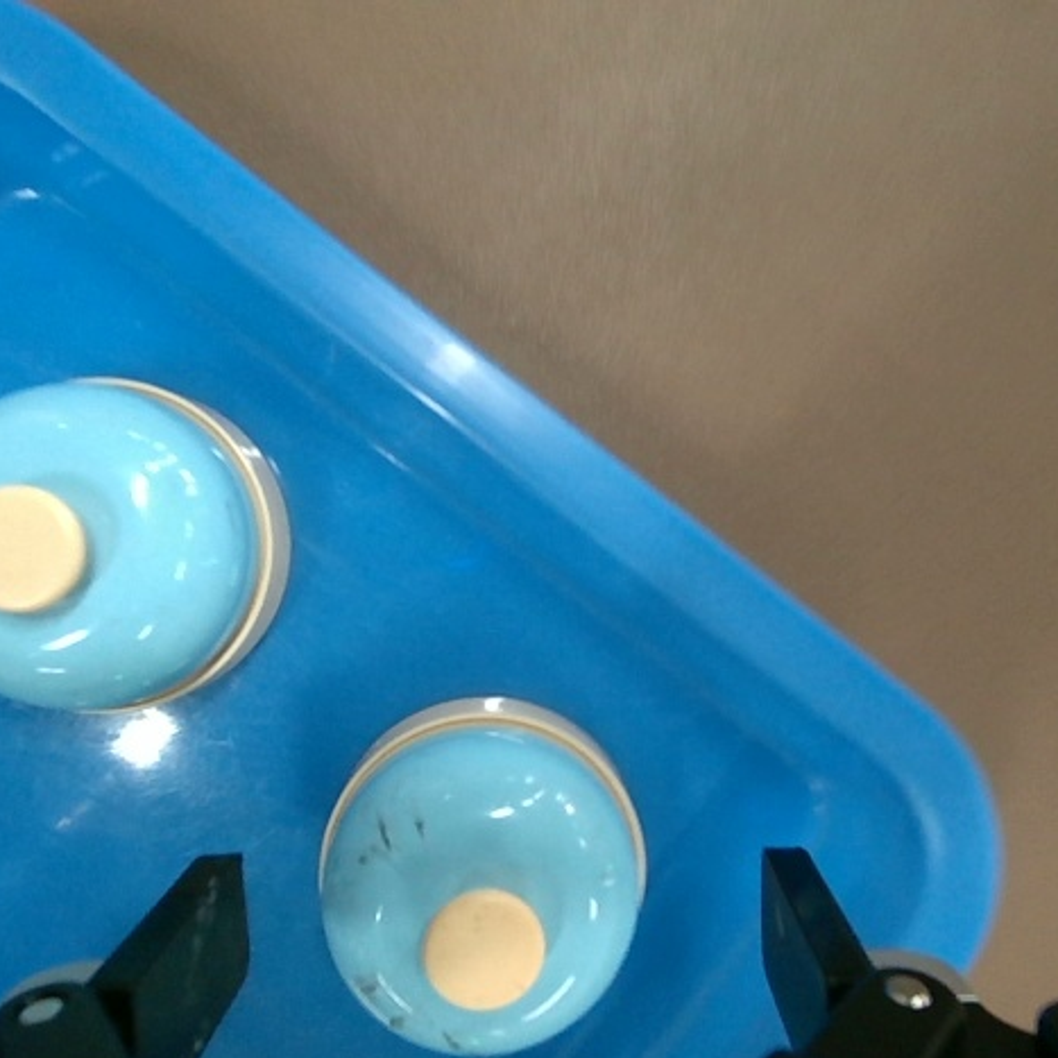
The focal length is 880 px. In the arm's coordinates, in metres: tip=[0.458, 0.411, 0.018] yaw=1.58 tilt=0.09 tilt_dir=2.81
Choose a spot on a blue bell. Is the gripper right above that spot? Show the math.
Blue bell: at (483, 902)
Going straight down, the gripper lands at: (504, 866)
Gap right in the image ~ -0.003 m
Gap up in the image ~ 0.001 m
Image right, in the arm's axes = (cos(yaw), sin(yaw)) = (cos(1.58), sin(1.58)) = (-0.009, 1.000)
Image up, in the arm's axes = (-sin(yaw), cos(yaw)) = (-1.000, -0.009)
Move = gap right * image right + gap up * image up = -0.003 * (-0.009, 1.000) + 0.001 * (-1.000, -0.009) = (-0.001, -0.003) m
Goal = tip + move = (0.458, 0.411) + (-0.001, -0.003) = (0.457, 0.408) m
Distance to move = sqrt((-0.001)**2 + (-0.003)**2) = 0.003 m
Lined up (within 0.02 m)? 0.003 < 0.02, so yes
